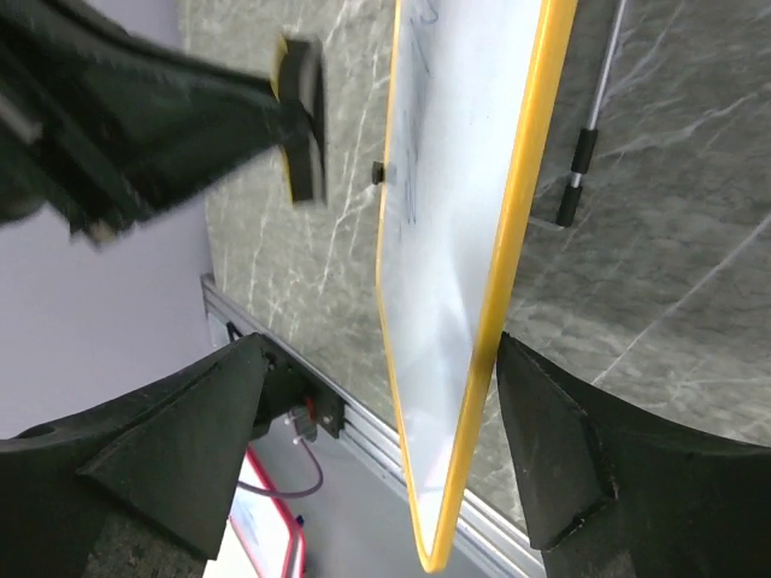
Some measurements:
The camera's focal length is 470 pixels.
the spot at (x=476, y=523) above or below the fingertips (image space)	below
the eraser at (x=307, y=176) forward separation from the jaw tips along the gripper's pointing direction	9.8 cm
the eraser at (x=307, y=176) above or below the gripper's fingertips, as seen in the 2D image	above
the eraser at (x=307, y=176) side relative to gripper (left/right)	left
